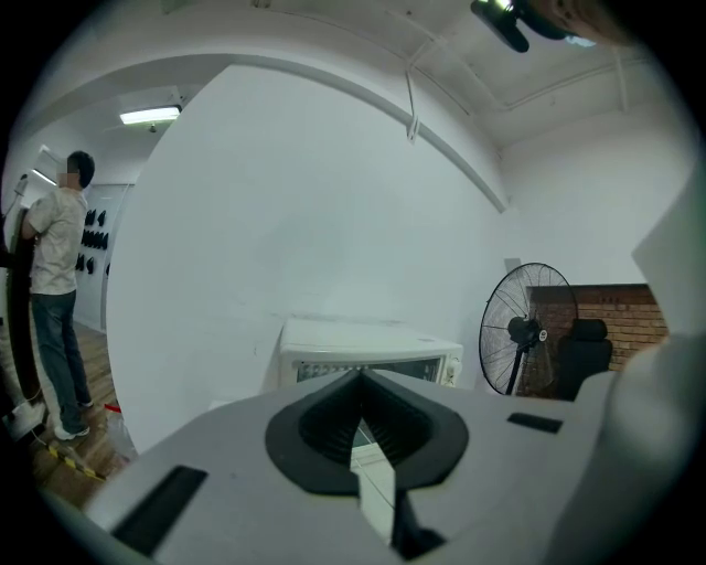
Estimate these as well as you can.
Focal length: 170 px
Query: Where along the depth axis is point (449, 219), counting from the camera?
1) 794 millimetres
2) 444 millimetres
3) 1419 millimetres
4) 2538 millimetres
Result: 1)
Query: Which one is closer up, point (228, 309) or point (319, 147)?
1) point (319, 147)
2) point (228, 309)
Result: 2)
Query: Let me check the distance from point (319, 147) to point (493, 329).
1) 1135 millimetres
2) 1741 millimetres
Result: 1)
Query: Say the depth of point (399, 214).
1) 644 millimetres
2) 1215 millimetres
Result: 1)
